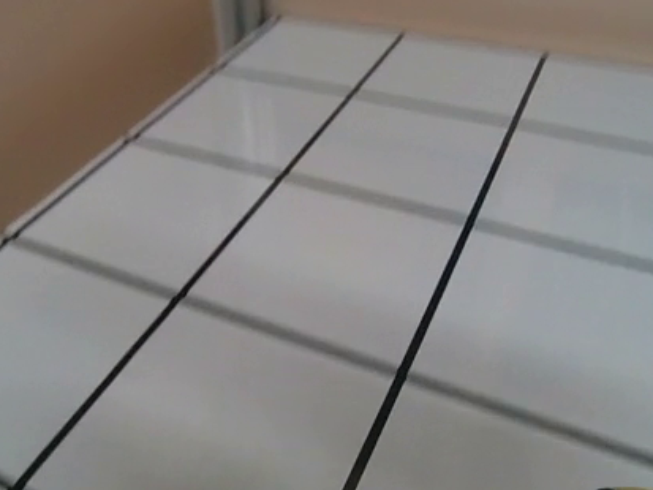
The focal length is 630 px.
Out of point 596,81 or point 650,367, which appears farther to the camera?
point 596,81

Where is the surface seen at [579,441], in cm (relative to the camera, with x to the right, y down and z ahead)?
(8.6, 6.7, 21.5)

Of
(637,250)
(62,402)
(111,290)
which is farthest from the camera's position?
(637,250)

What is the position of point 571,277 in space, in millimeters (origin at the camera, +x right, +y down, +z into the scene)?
(105, 14, 279)

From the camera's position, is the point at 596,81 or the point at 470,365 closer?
the point at 470,365

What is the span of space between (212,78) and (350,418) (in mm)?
287

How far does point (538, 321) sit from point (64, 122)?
11.22 inches

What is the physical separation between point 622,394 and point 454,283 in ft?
0.254

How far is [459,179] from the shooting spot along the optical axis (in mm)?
336

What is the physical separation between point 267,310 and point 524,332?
103 mm

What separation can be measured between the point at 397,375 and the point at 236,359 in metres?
0.062

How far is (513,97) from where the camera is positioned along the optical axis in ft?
1.326

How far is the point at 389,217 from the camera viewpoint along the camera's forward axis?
0.312 m

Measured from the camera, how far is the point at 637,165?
34.5 cm

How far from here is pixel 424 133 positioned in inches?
14.66

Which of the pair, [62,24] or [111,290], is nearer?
[111,290]

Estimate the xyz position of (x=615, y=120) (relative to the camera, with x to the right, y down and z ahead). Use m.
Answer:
(0.166, -0.071, 0.381)

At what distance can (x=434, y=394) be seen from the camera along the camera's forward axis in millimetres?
230

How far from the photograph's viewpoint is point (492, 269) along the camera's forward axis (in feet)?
0.928

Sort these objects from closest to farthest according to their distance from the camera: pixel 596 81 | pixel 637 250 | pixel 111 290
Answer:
pixel 111 290 → pixel 637 250 → pixel 596 81

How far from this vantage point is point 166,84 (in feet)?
1.468

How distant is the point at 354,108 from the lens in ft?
1.303

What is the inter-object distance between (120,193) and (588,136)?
10.28 inches
